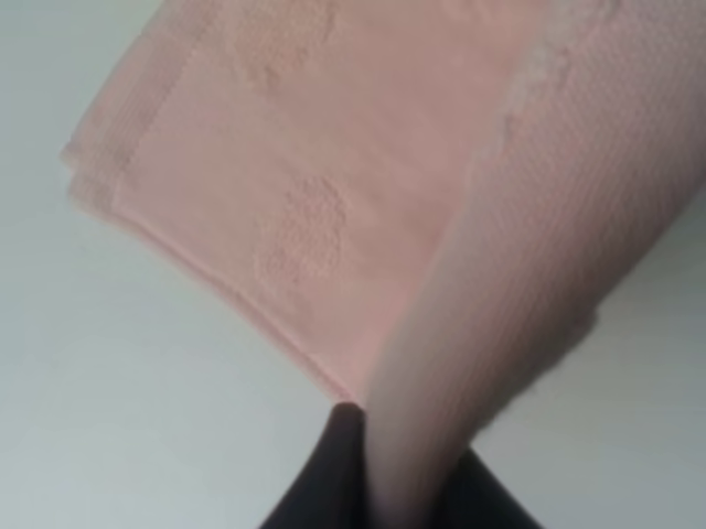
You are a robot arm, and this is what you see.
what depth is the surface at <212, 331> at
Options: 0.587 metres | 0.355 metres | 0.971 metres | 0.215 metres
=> 0.215 metres
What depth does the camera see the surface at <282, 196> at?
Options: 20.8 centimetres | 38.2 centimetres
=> 20.8 centimetres
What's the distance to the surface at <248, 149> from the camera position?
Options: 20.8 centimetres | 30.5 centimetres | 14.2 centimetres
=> 20.8 centimetres
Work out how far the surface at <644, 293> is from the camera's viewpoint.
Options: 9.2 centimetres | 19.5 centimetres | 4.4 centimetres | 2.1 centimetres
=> 19.5 centimetres
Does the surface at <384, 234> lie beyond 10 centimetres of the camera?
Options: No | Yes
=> Yes
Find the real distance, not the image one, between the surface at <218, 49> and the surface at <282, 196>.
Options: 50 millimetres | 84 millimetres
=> 50 millimetres
